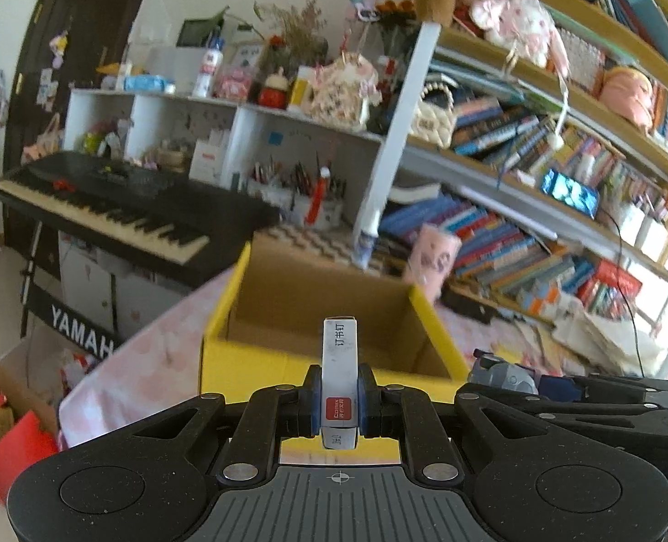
viewer distance to the spot at column 132, row 361 (mm)	330
range to the spot at column 624, row 327 (mm)	662
the spot at column 339, row 278 depth estimate (mm)	454
